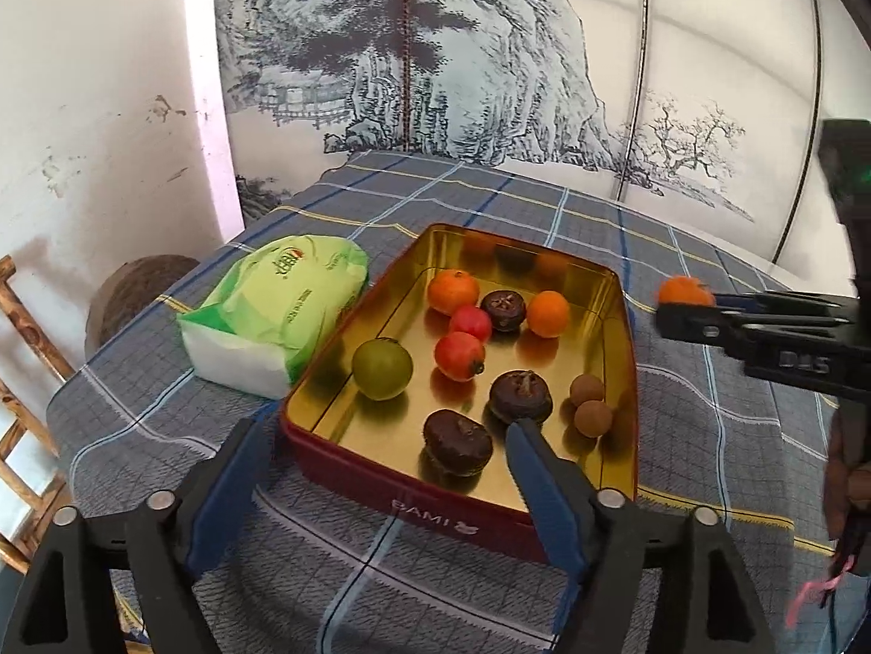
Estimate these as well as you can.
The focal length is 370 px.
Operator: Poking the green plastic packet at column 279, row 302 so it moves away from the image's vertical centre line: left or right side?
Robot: Right
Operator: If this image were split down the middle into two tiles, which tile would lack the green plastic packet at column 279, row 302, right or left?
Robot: Right
